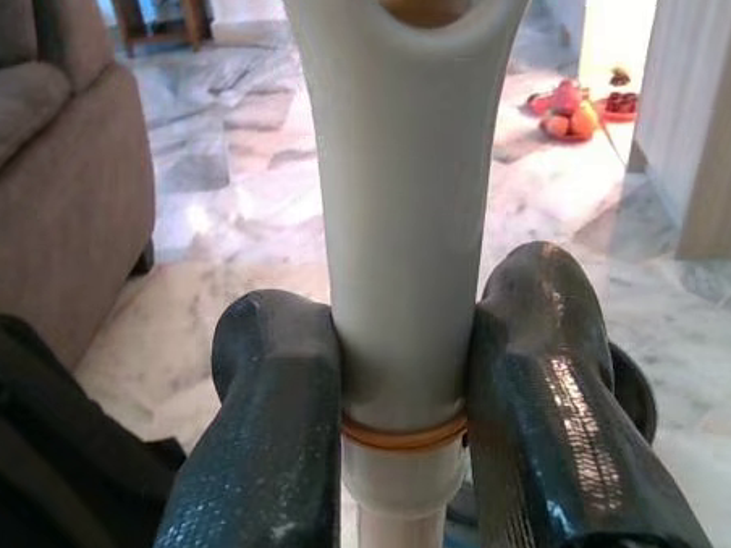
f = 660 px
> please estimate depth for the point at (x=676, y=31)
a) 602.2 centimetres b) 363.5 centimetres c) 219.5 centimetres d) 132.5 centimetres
d
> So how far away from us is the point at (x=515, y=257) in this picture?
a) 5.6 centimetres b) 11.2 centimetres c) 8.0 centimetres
b
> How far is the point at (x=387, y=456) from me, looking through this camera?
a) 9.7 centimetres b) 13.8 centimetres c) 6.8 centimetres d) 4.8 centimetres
a
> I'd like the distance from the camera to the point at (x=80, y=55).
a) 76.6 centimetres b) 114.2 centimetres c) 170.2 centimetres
b
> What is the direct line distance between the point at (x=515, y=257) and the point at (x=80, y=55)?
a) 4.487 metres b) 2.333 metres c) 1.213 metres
c
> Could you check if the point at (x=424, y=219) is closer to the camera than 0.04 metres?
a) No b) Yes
a
